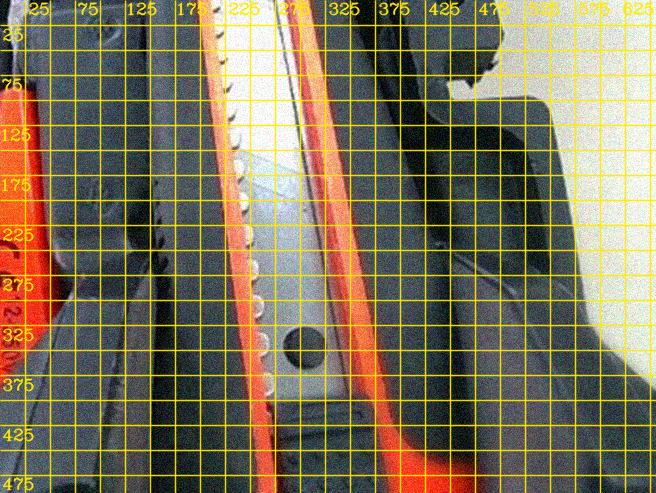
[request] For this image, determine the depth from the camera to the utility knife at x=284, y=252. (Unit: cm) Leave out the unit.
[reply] 10.6
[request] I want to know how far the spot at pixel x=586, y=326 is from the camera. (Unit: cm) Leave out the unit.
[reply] 8.3
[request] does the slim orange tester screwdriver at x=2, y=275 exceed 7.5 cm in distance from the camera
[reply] Yes
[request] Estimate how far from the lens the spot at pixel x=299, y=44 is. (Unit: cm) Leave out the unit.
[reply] 11.6
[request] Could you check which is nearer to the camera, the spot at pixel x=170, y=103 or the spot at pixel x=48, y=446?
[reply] spot at pixel x=48, y=446
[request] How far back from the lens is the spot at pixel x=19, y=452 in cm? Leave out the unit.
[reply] 6.2
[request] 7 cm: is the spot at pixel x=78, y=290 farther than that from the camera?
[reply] Yes
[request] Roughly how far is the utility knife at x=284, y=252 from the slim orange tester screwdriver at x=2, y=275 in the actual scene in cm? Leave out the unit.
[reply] 4.0
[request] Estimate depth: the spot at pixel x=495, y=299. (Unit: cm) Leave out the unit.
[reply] 9.1
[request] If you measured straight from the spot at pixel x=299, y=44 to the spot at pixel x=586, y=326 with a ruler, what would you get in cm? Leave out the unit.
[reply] 6.1
